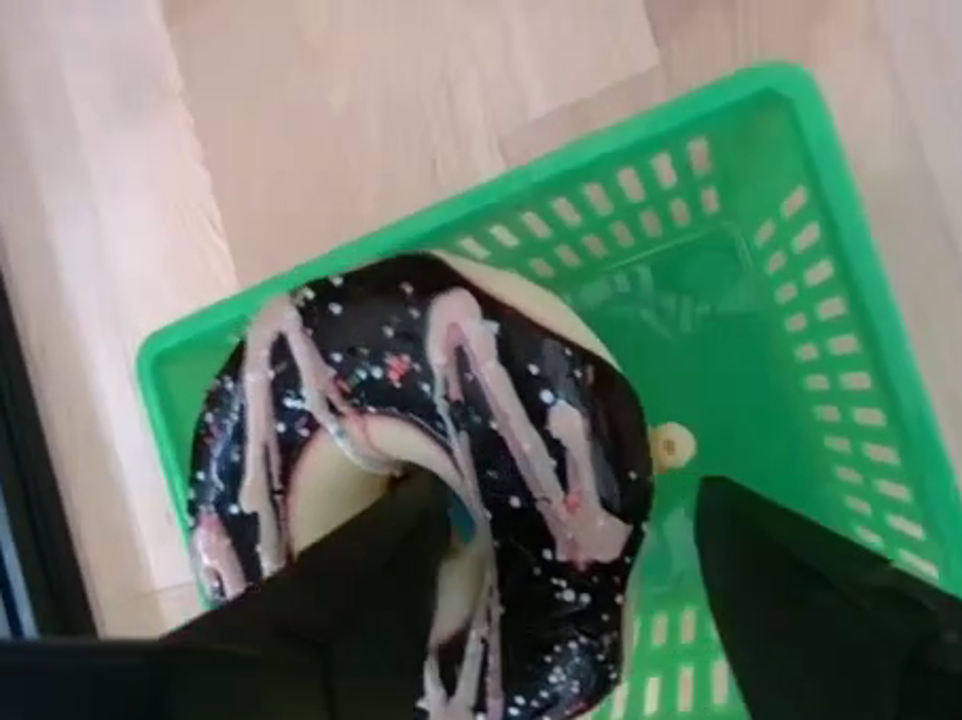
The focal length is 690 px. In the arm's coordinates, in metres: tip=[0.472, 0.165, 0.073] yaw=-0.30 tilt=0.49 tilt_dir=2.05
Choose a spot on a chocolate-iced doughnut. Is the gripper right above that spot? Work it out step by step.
Chocolate-iced doughnut: at (454, 403)
Spot straight below the gripper: (567, 507)
Offset right in the picture ≈ -0.009 m
Offset up in the picture ≈ 0.017 m
Picture right, in the arm's axes = (cos(yaw), sin(yaw)) = (cos(-0.30), sin(-0.30)) = (0.955, -0.296)
Picture up, in the arm's axes = (-sin(yaw), cos(yaw)) = (0.296, 0.955)
Move = offset right * picture right + offset up * picture up = -0.009 * (0.955, -0.296) + 0.017 * (0.296, 0.955) = (-0.004, 0.019) m
New position = tip + move = (0.472, 0.165) + (-0.004, 0.019) = (0.468, 0.184) m
Length of the move = sqrt((-0.004)^2 + 0.019^2) = 0.019 m
Lined up (within 0.02 m)? 0.019 < 0.02, so yes
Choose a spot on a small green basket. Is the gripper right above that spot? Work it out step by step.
Small green basket: at (816, 318)
Spot straight below the gripper: (567, 507)
Offset right in the picture ≈ 0.040 m
Offset up in the picture ≈ 0.033 m
Picture right, in the arm's axes = (cos(yaw), sin(yaw)) = (cos(-0.30), sin(-0.30)) = (0.955, -0.296)
Picture up, in the arm's axes = (-sin(yaw), cos(yaw)) = (0.296, 0.955)
Move = offset right * picture right + offset up * picture up = 0.040 * (0.955, -0.296) + 0.033 * (0.296, 0.955) = (0.048, 0.020) m
New position = tip + move = (0.472, 0.165) + (0.048, 0.020) = (0.520, 0.185) m
Length of the move = sqrt(0.048^2 + 0.020^2) = 0.052 m
Lined up (within 0.02 m)? 0.052 >= 0.02, so no
